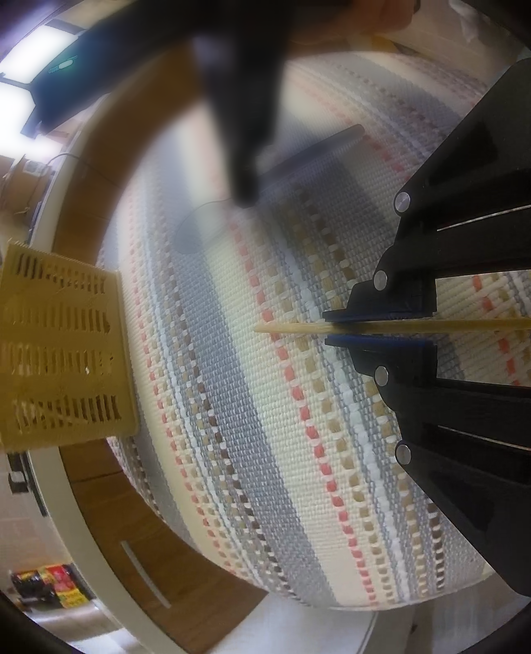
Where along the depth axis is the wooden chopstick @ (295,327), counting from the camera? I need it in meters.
roughly 0.146 metres
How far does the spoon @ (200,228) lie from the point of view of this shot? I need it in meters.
roughly 0.197 metres
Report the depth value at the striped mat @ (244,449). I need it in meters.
roughly 0.158 metres
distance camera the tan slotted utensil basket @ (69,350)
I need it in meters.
roughly 0.168 metres
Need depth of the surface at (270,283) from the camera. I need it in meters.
roughly 0.161 metres
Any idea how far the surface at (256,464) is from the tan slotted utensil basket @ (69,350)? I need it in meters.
roughly 0.183 metres
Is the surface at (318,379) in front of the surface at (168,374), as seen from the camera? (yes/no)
yes
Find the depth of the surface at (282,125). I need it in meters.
roughly 0.174 metres
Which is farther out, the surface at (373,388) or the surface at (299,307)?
the surface at (299,307)
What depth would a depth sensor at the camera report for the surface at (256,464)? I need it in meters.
roughly 0.153 metres
